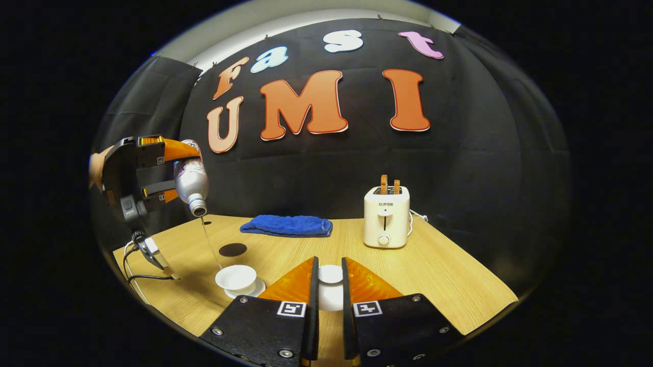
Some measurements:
How far is the dark round coaster at (232, 250) beyond the point at (240, 282) as seen from the camera, in cm? No need to be exact. Spell it out.
twenty-two centimetres
Judging by depth only, is the point at (424, 269) nearer to the viewer than the white lid at (331, 274)? (yes/no)
no
Work out which of the point at (276, 169) and the point at (404, 219) is closer to the camera.
the point at (404, 219)
I need the actual distance from the open cup at (235, 278) to the white lid at (331, 274), not the on-screen one. (in cm) No need to be exact. Spell it out.
twenty-one centimetres
Tell me if the open cup at (235, 278) is beyond 40 centimetres from the camera. (yes/no)
no
Depth to the point at (386, 234), please. (in cm) No need to be exact. Spell it out.
thirty-eight centimetres
Between the point at (432, 156) and the point at (309, 166), what's closest to the camera?
the point at (432, 156)
Any idea how far the point at (309, 166) is from the dark round coaster at (232, 250), in cm? No need to be exact. Spell it out.
forty-five centimetres
